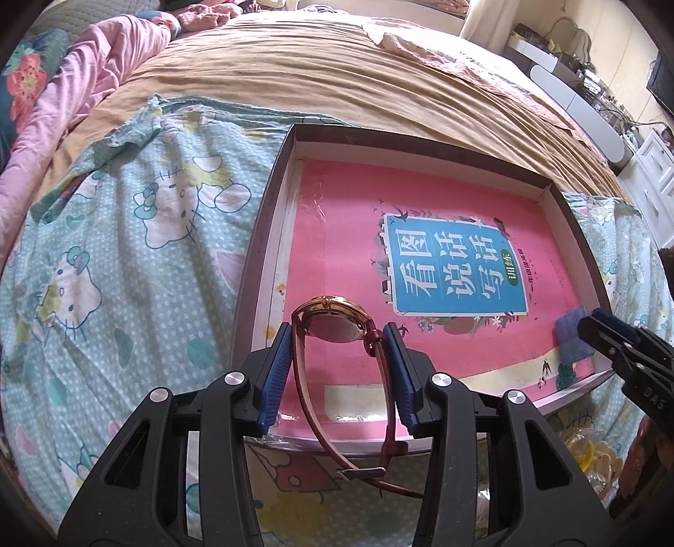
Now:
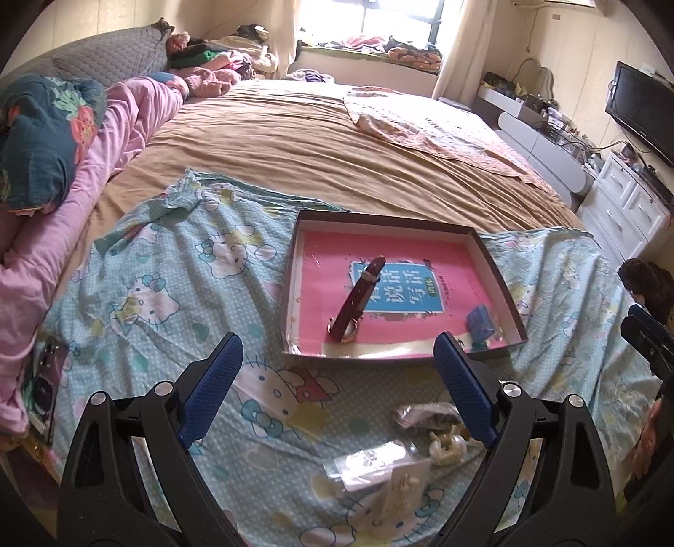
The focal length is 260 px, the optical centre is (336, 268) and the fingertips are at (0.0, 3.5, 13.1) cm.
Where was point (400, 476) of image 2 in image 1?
out of view
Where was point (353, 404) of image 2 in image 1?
[377, 492]
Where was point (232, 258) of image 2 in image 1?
[179, 211]
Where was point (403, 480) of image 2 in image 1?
out of view
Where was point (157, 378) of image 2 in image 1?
[78, 418]
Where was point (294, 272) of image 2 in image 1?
[277, 231]
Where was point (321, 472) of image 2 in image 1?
out of view
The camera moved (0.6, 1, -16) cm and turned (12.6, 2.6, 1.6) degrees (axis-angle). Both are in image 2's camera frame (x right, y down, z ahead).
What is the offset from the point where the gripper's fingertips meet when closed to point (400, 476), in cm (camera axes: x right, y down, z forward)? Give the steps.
Same point in image 1: out of view, so can't triangulate
Depth by eye ≈ 16.1 cm
Right of the camera ≈ 5.4 cm
Down from the camera ≈ 17.5 cm
From the fingertips = (right, down, depth) − fingertips = (5.4, 17.5, 16.1) − (0.0, 3.5, 13.1) = (5.4, 14.0, 3.0) cm
Would closing now pinch that exact spot? no
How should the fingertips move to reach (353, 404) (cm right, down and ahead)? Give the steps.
Same point in image 1: (377, 492)
Lens distortion: too large to triangulate
Depth by eye ≈ 23.6 cm
Right of the camera ≈ 1.7 cm
Down from the camera ≈ 13.7 cm
From the fingertips = (right, down, depth) − fingertips = (1.7, 13.7, 23.6) − (0.0, 3.5, 13.1) = (1.7, 10.2, 10.5) cm
Would closing now pinch that exact spot? no
